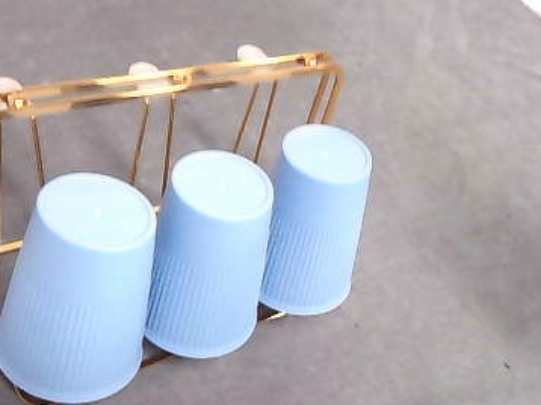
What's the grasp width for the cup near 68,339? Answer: 0.068 m
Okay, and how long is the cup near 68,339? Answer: 0.131 m
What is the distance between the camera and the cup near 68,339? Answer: 0.352 m
